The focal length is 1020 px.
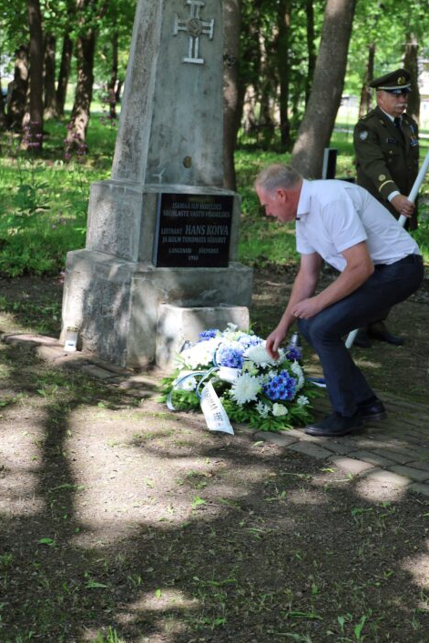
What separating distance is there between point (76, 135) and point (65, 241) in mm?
10468

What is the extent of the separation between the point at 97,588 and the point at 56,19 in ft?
66.0

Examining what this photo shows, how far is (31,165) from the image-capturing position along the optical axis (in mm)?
16791

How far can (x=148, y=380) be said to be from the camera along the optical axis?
6706 millimetres

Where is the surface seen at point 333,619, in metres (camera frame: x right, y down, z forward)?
(0.43, 1.08, 3.76)

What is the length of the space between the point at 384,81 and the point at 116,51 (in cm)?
2770

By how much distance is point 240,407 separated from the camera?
19.4ft

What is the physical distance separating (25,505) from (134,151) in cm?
316

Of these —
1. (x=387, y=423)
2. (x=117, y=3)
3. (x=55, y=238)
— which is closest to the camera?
(x=387, y=423)

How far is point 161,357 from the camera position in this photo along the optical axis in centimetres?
690

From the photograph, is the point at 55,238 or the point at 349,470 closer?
the point at 349,470

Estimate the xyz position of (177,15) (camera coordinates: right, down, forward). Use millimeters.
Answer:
(-251, -2068, 6804)

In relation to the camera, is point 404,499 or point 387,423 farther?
point 387,423

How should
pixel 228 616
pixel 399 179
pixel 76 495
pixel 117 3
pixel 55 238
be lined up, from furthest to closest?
pixel 117 3 > pixel 55 238 > pixel 399 179 > pixel 76 495 > pixel 228 616

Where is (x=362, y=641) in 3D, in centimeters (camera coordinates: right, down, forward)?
(51, 111, 361)

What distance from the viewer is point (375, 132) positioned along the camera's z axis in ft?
25.9

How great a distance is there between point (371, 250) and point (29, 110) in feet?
52.6

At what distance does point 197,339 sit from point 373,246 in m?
1.65

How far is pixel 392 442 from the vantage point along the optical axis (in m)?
5.71

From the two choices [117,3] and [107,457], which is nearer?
[107,457]

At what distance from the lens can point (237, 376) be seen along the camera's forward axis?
595 centimetres

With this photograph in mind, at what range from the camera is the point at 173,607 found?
3.78 m

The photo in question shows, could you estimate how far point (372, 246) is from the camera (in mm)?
5592
